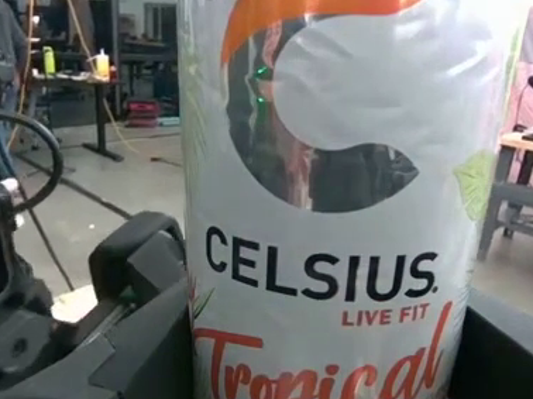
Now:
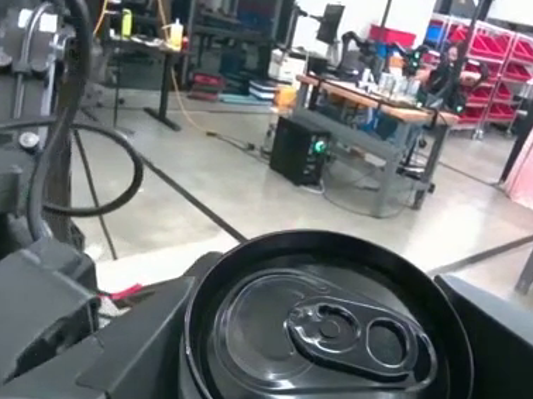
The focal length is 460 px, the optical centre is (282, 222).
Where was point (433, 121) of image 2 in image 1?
hidden
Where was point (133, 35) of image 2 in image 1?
[58, 72]
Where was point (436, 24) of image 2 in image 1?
hidden
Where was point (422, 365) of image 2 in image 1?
moved
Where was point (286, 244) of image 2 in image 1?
moved
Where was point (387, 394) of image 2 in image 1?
moved
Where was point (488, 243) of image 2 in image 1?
hidden
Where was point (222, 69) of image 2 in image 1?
[155, 94]
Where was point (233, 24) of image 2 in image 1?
[160, 48]
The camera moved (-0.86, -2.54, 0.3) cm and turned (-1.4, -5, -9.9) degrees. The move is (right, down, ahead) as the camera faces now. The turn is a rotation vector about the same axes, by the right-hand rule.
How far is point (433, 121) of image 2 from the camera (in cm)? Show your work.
In image 1: hidden, so can't triangulate
Estimated depth ≈ 346.4 cm
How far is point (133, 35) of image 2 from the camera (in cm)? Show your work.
In image 1: (58, 72)
Lens distortion: small
Corrected for the turn = (58, 72) rotated by (1.4, 5, 9.9) degrees = (133, 33)
Parallax in y = 33 − 35 = -2 px, too small to triangulate
Estimated depth ≈ 400.9 cm
